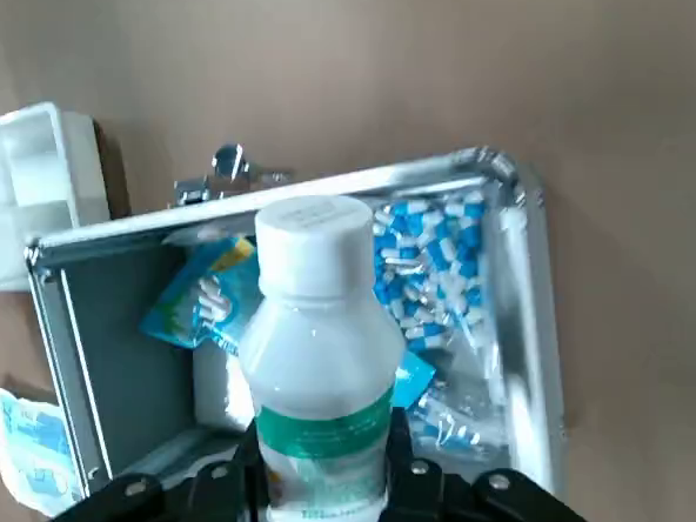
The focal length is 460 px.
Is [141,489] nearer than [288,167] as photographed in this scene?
Yes

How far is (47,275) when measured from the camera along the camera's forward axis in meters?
0.247

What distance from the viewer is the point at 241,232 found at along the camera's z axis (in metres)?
0.278

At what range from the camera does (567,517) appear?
8.7 cm

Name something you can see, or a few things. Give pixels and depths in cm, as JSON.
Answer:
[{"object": "first-aid case", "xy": [534, 325], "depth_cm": 13.7}, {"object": "blue packet", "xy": [211, 294], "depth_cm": 28.4}, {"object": "disinfectant", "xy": [323, 349], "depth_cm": 10.4}]

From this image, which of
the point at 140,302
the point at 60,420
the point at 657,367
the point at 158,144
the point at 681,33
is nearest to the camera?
the point at 681,33

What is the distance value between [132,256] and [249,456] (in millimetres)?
209

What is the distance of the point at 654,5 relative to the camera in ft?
0.679

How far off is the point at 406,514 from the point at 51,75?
1.493ft

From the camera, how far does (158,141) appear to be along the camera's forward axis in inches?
13.85

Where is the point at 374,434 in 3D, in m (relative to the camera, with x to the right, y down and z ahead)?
(0.007, 0.044, 0.116)

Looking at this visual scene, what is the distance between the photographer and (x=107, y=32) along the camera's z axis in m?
0.357

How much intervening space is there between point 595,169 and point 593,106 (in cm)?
3.1

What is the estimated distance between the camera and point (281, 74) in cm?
29.7

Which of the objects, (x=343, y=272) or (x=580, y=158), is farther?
(x=580, y=158)

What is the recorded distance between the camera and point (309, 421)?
107 millimetres

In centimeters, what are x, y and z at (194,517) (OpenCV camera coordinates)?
(-2.9, 4.9, 8.6)

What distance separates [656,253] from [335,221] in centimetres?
19.6
